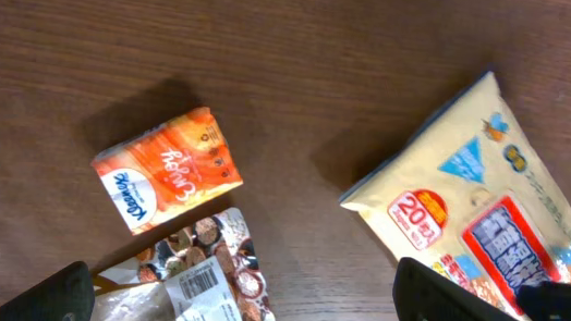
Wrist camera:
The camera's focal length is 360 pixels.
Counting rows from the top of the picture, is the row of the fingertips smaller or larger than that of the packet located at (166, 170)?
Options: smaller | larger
larger
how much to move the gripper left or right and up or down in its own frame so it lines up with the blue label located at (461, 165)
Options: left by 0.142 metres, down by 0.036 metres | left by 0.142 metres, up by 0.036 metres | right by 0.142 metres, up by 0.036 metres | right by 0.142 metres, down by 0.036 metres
right by 0.142 metres, down by 0.036 metres
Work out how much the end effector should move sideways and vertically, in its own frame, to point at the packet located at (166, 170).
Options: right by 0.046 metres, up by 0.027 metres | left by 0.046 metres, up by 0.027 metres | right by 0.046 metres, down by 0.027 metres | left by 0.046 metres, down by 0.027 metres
left by 0.046 metres, down by 0.027 metres
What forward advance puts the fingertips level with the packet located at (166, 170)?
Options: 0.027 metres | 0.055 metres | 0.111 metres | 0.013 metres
0.111 metres
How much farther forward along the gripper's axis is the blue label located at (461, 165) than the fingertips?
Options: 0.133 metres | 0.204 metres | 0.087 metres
0.133 metres
